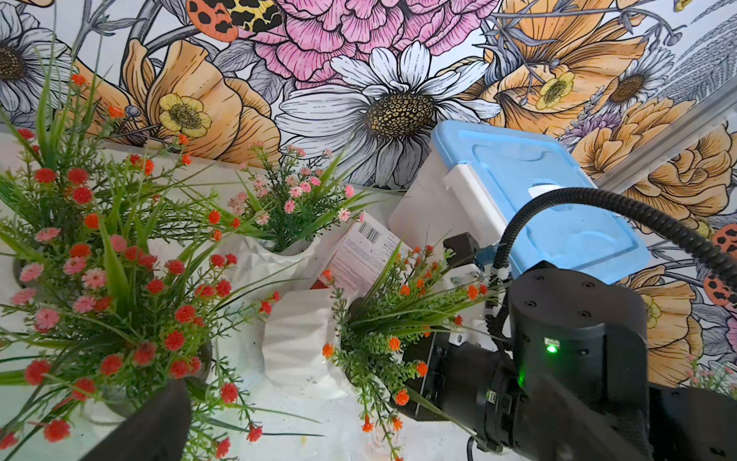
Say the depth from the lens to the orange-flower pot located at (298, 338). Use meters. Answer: 0.310 m.
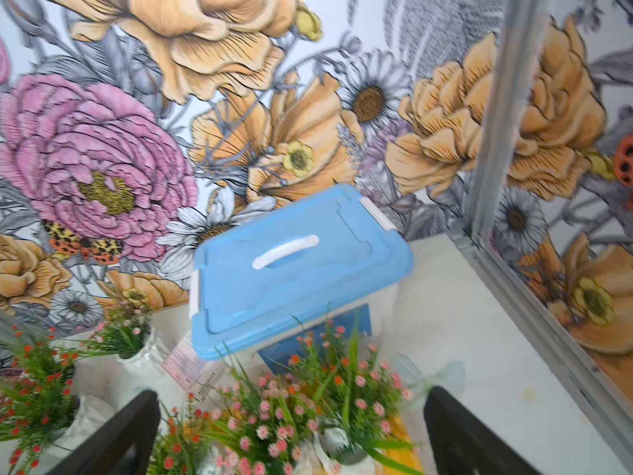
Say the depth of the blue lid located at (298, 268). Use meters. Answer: 0.388 m.
